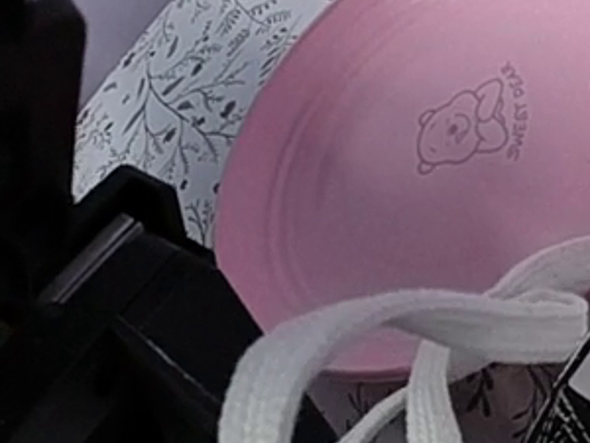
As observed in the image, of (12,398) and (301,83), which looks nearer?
(12,398)

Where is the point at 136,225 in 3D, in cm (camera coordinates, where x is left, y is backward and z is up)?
(3.2, -13.3, -0.1)

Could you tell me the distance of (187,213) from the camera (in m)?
0.344

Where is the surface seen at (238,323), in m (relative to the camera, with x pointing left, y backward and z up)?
(0.010, -0.117, -0.018)

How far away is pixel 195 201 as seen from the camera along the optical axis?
344 millimetres

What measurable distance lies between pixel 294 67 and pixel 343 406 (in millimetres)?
151

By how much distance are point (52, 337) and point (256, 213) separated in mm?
156

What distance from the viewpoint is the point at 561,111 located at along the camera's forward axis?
0.200 metres

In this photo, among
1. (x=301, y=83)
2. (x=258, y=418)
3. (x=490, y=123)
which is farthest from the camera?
(x=301, y=83)

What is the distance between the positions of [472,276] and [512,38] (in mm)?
96

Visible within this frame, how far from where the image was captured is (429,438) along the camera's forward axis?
0.363 ft

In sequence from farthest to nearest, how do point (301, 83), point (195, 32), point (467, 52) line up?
1. point (195, 32)
2. point (301, 83)
3. point (467, 52)

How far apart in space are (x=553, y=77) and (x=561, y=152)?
1.28 inches

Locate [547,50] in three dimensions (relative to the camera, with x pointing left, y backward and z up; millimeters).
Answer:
(-87, -216, 60)

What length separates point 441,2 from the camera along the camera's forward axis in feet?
0.866

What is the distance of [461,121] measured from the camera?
0.754 feet

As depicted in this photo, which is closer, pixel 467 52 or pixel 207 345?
pixel 207 345

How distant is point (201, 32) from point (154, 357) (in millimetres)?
400

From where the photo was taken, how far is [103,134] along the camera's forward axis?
50.9 centimetres

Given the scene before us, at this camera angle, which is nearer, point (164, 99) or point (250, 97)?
point (250, 97)

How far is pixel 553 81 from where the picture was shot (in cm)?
20.8

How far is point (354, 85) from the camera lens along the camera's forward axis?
0.275 meters

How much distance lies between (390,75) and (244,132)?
0.065 m
